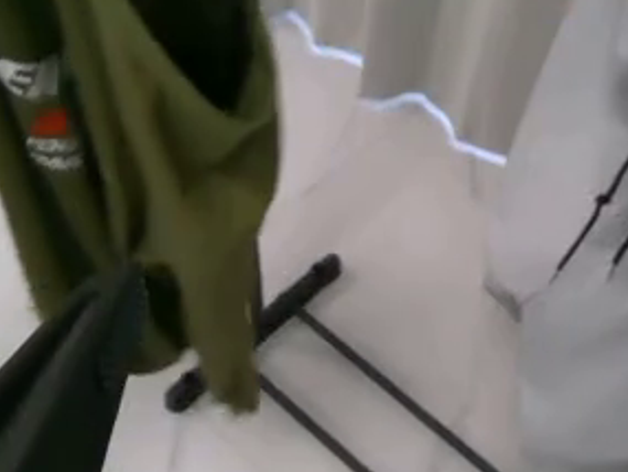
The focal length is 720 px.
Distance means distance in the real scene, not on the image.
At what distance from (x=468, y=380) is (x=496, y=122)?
1.866 feet

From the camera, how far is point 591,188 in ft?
1.963

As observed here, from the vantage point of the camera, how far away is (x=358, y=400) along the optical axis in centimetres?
121.0

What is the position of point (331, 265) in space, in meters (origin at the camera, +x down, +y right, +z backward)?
(0.057, 0.035, -1.349)

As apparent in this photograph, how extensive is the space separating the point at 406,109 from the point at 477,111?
0.207 meters

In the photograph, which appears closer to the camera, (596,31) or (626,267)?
(626,267)

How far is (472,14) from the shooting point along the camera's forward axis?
4.544ft

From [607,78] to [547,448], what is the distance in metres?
0.316

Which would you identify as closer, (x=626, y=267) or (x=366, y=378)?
(x=626, y=267)

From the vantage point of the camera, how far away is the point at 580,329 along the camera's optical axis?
519 millimetres

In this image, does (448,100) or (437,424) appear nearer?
(437,424)

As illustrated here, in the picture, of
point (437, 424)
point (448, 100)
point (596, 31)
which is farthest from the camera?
point (448, 100)

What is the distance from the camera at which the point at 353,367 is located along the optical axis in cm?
124.9

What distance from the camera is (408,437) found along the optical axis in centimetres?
116.9

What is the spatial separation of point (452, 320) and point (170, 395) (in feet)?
1.729

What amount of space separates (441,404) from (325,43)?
0.933 meters

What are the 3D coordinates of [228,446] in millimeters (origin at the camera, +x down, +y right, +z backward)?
(347, -141, -1158)

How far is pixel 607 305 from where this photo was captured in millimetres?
484

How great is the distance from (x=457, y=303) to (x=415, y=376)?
18.2 cm

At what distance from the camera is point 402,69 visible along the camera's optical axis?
5.199 ft

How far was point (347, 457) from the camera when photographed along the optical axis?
113.7 cm

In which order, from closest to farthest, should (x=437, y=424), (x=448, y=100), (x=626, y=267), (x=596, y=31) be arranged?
1. (x=626, y=267)
2. (x=596, y=31)
3. (x=437, y=424)
4. (x=448, y=100)

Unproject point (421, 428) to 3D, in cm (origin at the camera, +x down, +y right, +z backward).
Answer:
(32.7, 18.4, -117.8)
